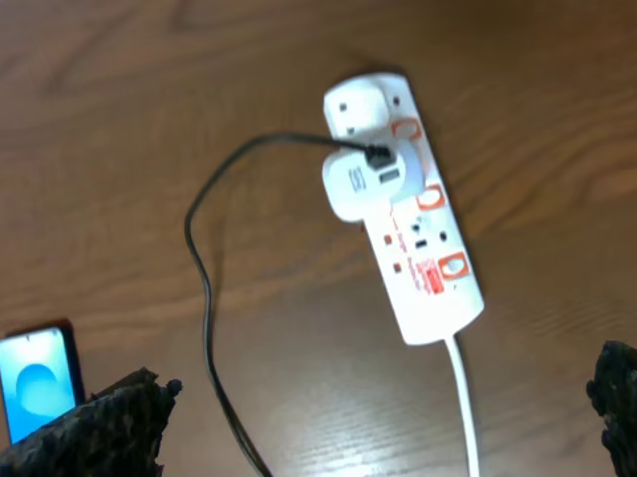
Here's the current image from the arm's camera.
How far ahead of the fingertips, along the gripper's axis, is the small elongated white power strip near <386, 194>, in cm? 20 cm
can u tell if the phone near <36, 353> is left or right of gripper Left
Where's the small elongated white power strip near <386, 194> relative to the claw, left or right? Right
Tell me whether the jaws would still fall short of the phone near <36, 353> once pushed 30 cm along their axis. Yes or no? No
